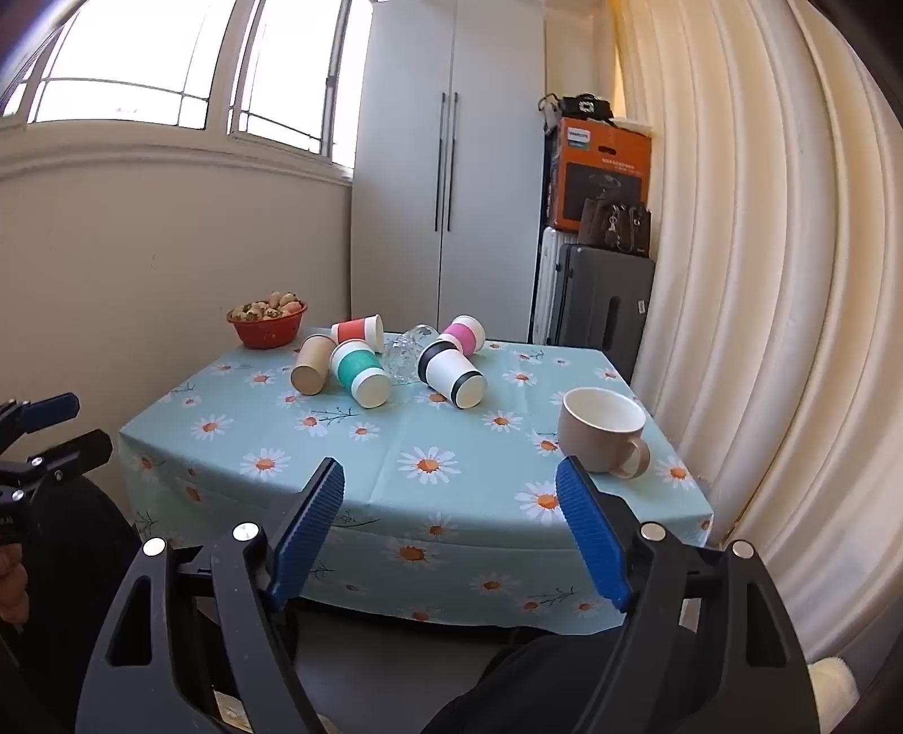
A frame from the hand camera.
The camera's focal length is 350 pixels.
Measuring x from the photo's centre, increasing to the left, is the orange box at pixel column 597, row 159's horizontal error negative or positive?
negative
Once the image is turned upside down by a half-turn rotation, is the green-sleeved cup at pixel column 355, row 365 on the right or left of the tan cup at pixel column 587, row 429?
right
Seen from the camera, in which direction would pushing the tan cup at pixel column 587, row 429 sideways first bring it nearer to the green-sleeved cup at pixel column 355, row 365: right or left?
left
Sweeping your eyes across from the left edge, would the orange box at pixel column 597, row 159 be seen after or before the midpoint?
after
